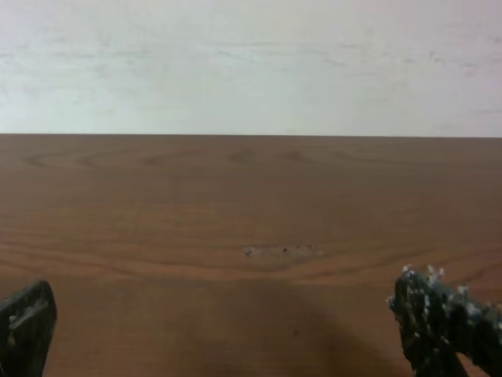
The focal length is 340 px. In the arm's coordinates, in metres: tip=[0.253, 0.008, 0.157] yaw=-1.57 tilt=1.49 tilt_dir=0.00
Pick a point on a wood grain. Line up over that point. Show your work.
Wood grain: pixel (124, 216)
Going straight down, the gripper lands: below the image
Error right in the image ≈ -0.113 m
Error up in the image ≈ 0.273 m
Image right, in the arm's axes = (cos(yaw), sin(yaw)) = (cos(-1.57), sin(-1.57)) = (0.001, -1.000)
Image up, in the arm's axes = (-sin(yaw), cos(yaw)) = (1.000, 0.001)
Move = error right × image right + error up × image up = -0.113 × (0.001, -1.000) + 0.273 × (1.000, 0.001) = (0.273, 0.113) m
Target = tip + move = (0.253, 0.008) + (0.273, 0.113) = (0.526, 0.121) m
Distance to move = √(0.273² + 0.113²) = 0.295 m
Lined up to begin with (within 0.02 m)? 0.295 ≥ 0.02, so no
